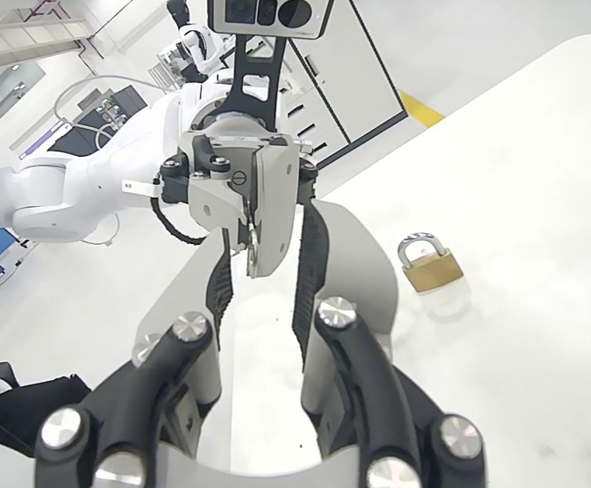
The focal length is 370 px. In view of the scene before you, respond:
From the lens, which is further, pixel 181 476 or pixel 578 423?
pixel 578 423

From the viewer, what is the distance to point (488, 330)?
0.31 metres

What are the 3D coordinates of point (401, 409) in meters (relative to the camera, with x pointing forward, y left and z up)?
(0.073, -0.020, -0.030)

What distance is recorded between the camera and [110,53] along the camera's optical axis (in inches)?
205.48

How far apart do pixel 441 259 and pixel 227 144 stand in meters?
0.22

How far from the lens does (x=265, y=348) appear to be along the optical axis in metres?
0.44

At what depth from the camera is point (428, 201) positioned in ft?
1.50

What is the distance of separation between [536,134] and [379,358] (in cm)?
44.7

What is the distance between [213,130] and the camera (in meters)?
0.24

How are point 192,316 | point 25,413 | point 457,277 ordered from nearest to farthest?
point 192,316 < point 457,277 < point 25,413

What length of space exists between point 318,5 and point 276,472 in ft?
1.14

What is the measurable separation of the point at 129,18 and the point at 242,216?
254.37 inches

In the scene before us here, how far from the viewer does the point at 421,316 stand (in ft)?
1.16

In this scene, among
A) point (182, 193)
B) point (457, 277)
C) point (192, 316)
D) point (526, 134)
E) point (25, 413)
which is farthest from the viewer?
point (25, 413)

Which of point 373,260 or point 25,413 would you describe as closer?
point 373,260

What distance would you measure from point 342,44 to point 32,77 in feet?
18.01

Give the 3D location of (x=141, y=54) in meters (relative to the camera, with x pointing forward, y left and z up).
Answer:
(5.271, 2.305, 2.918)

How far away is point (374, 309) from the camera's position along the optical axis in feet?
0.30

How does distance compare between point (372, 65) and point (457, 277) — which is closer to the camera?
point (457, 277)

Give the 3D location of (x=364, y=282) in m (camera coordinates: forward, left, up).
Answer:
(0.093, -0.017, -0.009)

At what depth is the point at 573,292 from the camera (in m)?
0.29

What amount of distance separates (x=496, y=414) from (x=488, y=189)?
23.5 cm

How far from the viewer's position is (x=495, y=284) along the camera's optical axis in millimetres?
335
